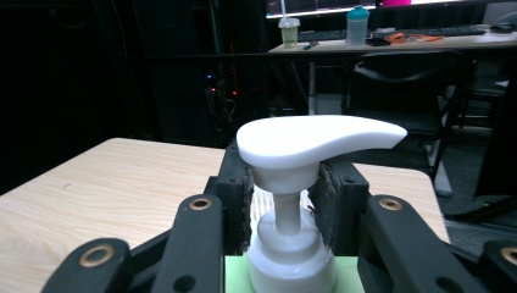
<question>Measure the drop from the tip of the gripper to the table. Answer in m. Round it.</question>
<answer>0.23 metres</answer>
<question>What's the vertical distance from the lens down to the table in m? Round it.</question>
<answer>0.29 metres</answer>
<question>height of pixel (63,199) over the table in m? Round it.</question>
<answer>0.00 metres</answer>
